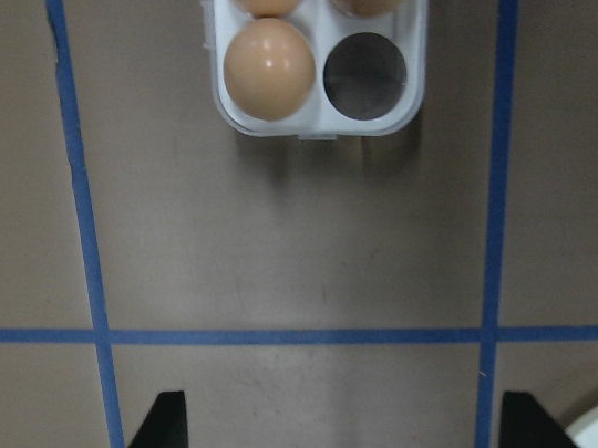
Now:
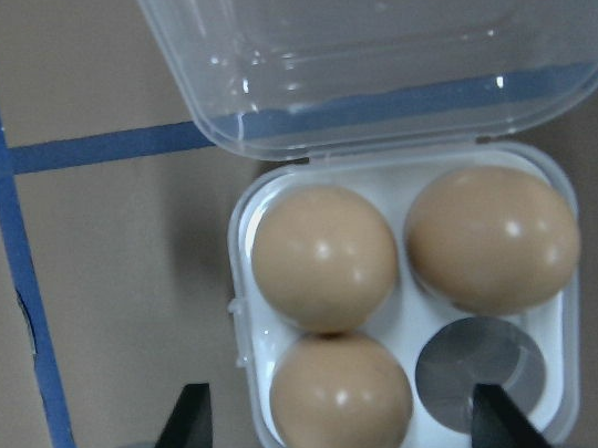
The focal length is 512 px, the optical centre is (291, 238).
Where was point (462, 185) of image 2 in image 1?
out of view
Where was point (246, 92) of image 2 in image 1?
out of view
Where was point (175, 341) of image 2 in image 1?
[161, 59]
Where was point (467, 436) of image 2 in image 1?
[353, 118]
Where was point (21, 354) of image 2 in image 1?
[47, 62]
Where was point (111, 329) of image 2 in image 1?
[115, 46]
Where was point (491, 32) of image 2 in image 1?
out of view
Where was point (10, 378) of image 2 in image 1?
[37, 81]
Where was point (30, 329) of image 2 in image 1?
[55, 42]
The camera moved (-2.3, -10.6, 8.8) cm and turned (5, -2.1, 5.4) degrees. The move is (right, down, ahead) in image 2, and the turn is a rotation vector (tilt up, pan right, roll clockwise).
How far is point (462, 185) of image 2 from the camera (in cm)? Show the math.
In image 1: out of view, so can't triangulate
Depth ~ 13.8 cm
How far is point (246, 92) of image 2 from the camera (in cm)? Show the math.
In image 1: out of view, so can't triangulate
Depth ~ 18.1 cm
